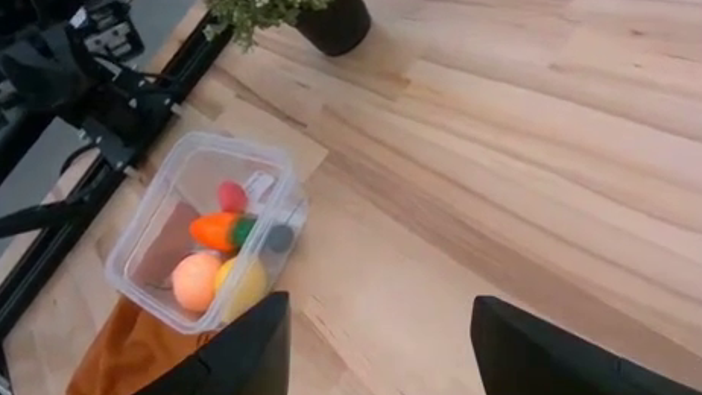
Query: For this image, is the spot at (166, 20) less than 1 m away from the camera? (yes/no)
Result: Yes.
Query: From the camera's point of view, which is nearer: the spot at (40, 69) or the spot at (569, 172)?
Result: The spot at (569, 172).
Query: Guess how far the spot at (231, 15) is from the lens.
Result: About 0.451 m.
